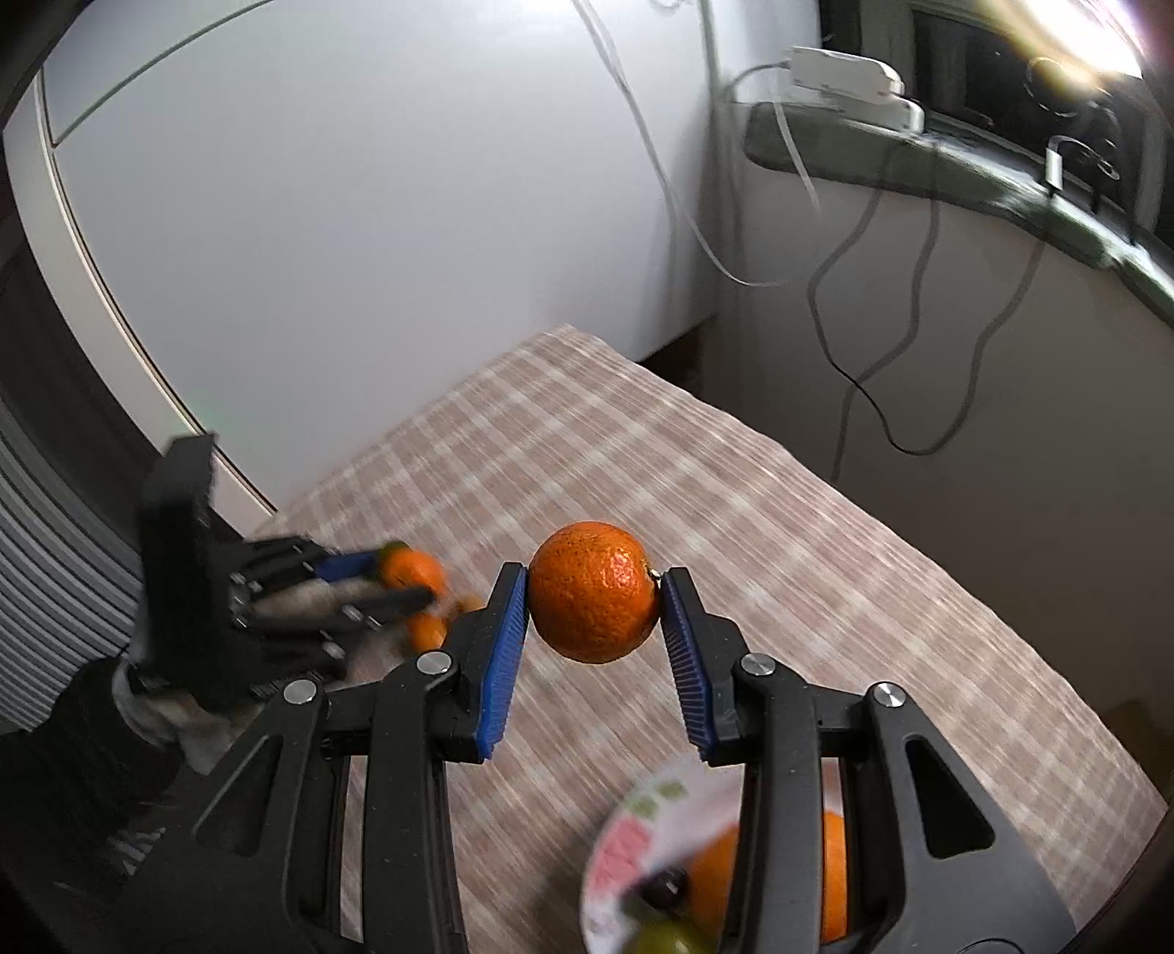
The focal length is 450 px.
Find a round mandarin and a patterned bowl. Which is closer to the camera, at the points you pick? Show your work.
Round mandarin: at (593, 591), depth ≈ 10.6 cm
Patterned bowl: at (631, 830), depth ≈ 14.4 cm
Comparison: 10.6 < 14.4
Closer to the camera: round mandarin
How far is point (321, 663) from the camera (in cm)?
15.6
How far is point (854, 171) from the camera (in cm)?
32.4
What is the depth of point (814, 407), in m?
0.554
